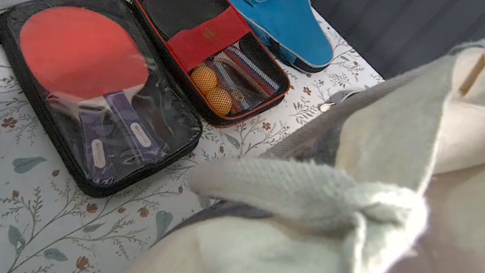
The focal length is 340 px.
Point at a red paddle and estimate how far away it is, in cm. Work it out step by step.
Pixel: (86, 62)
Endpoints: (58, 108), (144, 59)
Apparent size = √((144 - 58)² + (108 - 59)²) = 99 px
True size ≈ 13.0 cm
Distance = focal length × true size / apparent size = 340 × 13.0 / 99 = 44.6 cm
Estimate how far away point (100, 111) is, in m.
0.403
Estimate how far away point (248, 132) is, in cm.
50.4
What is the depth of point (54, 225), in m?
0.344
